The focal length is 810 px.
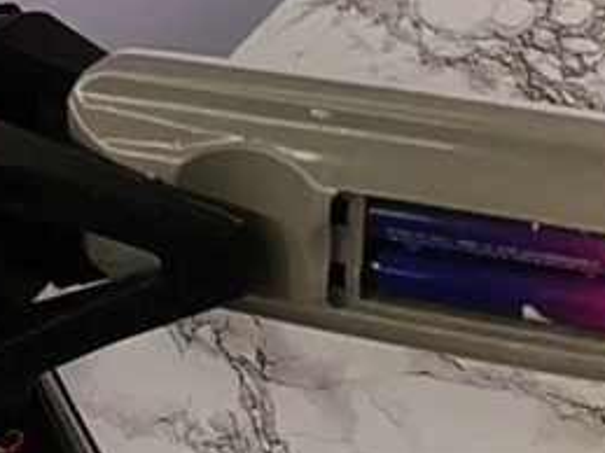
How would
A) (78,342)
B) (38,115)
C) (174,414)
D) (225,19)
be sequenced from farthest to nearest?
(225,19), (174,414), (38,115), (78,342)

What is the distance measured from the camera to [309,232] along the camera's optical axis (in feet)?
0.444

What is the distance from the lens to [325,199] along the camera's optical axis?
5.21 inches

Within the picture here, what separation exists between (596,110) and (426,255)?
0.910ft

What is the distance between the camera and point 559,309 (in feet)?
0.421

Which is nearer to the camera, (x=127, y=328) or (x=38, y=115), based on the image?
(x=127, y=328)

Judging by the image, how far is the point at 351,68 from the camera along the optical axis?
529 millimetres

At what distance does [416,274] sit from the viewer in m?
0.134

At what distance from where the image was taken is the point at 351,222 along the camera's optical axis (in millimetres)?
134

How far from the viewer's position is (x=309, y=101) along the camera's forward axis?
0.133 metres

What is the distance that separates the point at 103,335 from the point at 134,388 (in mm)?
324

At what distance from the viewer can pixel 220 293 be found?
5.55 inches

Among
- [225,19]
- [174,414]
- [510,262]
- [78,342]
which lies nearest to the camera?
[510,262]

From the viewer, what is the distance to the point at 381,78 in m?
0.503

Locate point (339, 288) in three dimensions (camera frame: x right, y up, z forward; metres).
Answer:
(0.006, -0.011, 0.141)

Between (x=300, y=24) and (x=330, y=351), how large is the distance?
1.036 feet

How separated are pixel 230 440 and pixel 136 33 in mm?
422

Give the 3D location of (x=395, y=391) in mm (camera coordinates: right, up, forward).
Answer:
(41, -73, 350)

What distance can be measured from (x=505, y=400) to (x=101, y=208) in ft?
0.733

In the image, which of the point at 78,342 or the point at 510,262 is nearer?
the point at 510,262

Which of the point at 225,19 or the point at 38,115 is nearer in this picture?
the point at 38,115

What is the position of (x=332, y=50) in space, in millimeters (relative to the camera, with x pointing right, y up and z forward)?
(21, 125, 561)

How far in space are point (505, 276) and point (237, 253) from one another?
0.148ft
